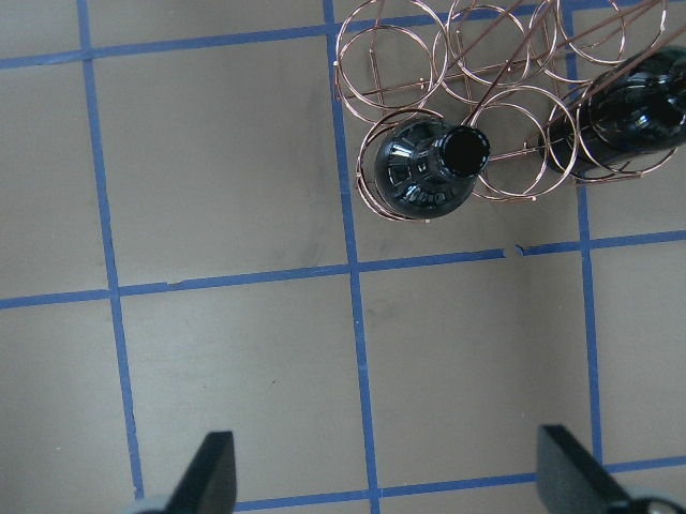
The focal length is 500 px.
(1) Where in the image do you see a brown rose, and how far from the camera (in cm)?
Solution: The camera can't see the brown rose from here.
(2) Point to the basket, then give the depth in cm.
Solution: (413, 64), 49.5 cm
